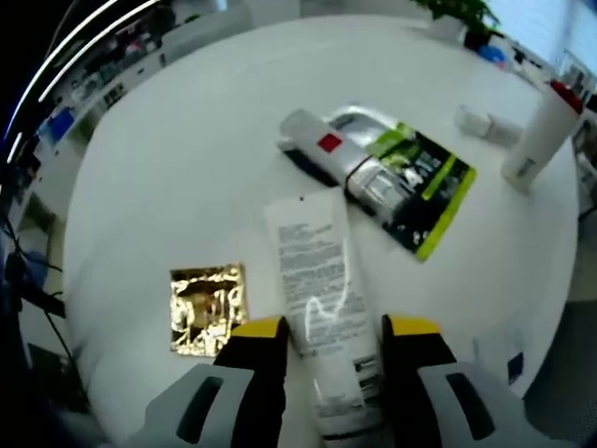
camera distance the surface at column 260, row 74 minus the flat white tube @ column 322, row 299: 19.6 centimetres
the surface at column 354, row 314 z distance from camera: 10.0 centimetres
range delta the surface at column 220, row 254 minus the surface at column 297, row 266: 3.0 centimetres
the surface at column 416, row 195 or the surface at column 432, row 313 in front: the surface at column 432, row 313
